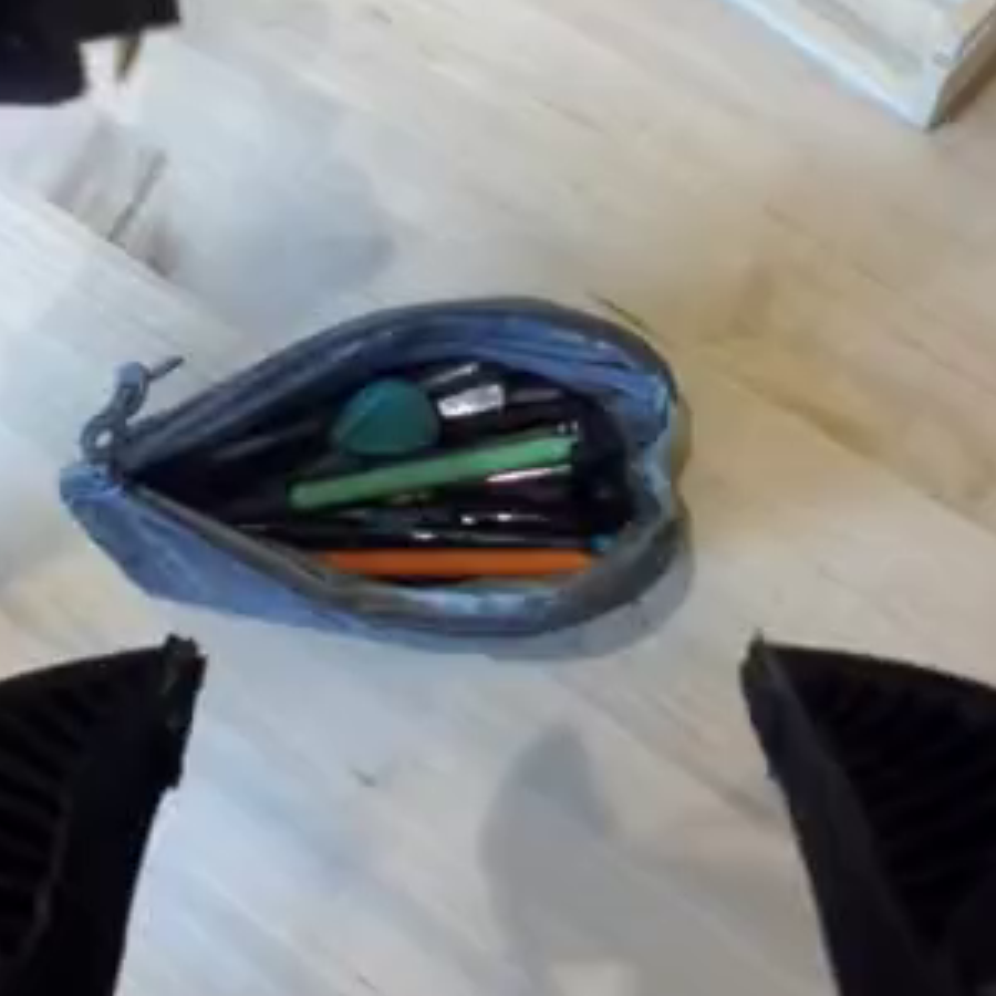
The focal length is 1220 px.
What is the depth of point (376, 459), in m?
0.469
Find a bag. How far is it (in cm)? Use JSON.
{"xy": [190, 556], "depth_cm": 44.7}
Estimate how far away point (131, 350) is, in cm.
53.0
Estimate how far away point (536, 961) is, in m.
0.466
